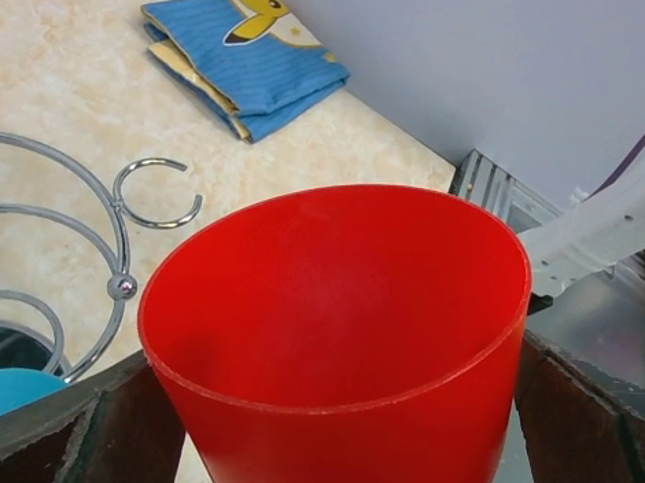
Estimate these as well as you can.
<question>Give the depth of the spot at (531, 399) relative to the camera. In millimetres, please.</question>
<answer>126 mm or so.</answer>
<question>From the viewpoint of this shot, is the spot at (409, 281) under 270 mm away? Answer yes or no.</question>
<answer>Yes</answer>
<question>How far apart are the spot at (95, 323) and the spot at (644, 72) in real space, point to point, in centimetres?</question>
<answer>About 73.5 cm.</answer>
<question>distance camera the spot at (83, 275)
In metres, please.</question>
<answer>Estimated at 0.517 m.</answer>
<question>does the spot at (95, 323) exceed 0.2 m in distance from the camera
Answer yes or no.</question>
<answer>Yes</answer>
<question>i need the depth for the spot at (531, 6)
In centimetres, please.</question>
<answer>The camera is 70.6 cm from the spot at (531, 6).</answer>
